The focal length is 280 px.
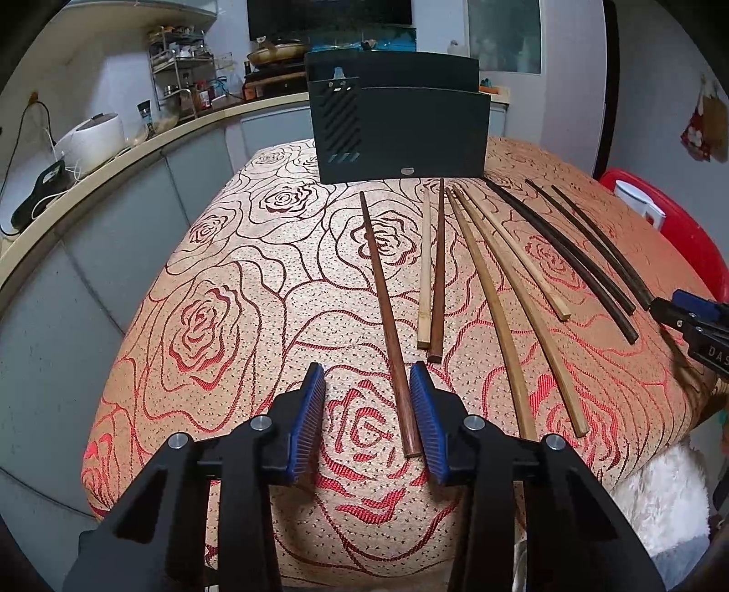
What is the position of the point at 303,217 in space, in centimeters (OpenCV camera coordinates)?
(-5.6, -7.9, 25.0)

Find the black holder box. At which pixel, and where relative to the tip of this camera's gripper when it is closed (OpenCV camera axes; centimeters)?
(401, 132), offset (4.2, -22.5, 14.1)

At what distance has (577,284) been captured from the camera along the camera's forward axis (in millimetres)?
168

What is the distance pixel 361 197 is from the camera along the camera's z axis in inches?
10.75

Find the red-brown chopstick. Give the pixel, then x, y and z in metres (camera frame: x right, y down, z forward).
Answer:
(387, 309), at (0.014, 0.004, 0.160)

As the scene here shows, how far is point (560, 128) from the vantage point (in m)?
0.671

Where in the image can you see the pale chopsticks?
(493, 300)

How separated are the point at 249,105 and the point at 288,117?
17.7 cm

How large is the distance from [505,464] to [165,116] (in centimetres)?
155.0

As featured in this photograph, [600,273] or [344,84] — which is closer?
[600,273]

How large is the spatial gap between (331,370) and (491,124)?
1.245 m

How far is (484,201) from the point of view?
0.865 ft

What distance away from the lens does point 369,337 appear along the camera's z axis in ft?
0.487

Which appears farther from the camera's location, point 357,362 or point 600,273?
point 600,273

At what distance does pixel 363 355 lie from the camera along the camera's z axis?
141 millimetres

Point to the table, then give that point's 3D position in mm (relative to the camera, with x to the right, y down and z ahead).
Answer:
(219,328), at (-90, 16, 159)

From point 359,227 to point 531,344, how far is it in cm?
16.2

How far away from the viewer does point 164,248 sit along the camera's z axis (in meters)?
0.633

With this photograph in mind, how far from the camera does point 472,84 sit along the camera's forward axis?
0.841ft

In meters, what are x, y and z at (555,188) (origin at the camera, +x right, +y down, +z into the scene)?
(0.271, -0.162, 0.306)

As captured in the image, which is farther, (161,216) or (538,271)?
(161,216)
